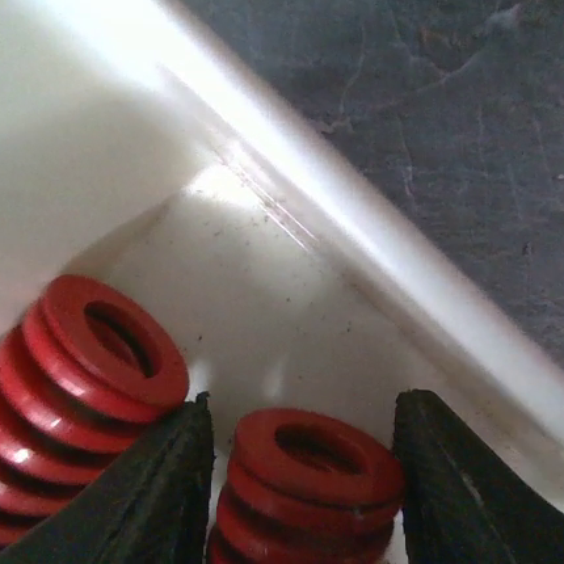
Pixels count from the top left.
TCP to the white bin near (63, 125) along tool axis (centimetres)	3.7
the white bin side relative to gripper (left/right)	left
the red spring near (311, 495) lateral offset from jaws (centimetres)	right by 0.4
